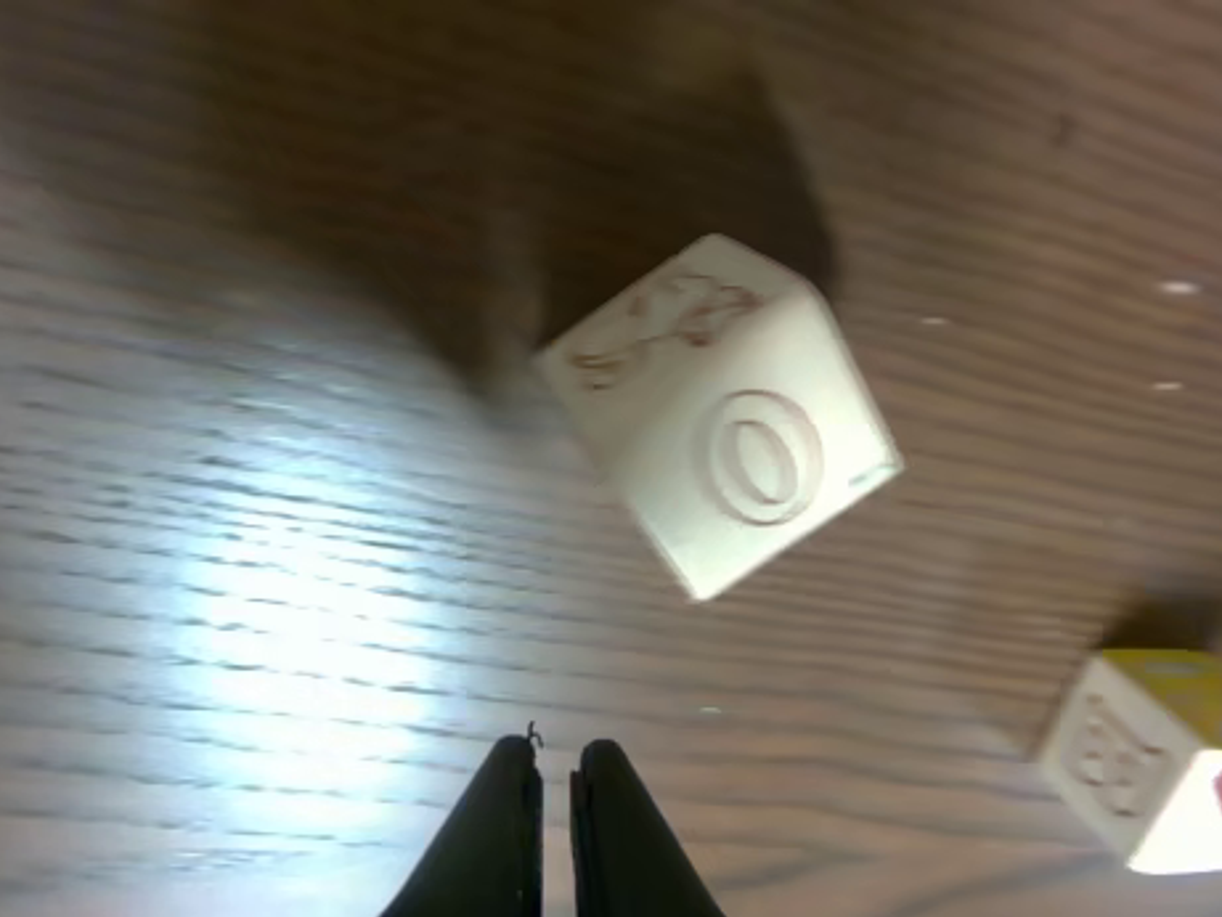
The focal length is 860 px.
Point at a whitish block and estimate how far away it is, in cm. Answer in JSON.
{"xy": [701, 375], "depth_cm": 9.3}
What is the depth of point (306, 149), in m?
0.102
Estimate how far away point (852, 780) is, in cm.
17.4
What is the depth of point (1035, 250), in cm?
12.9
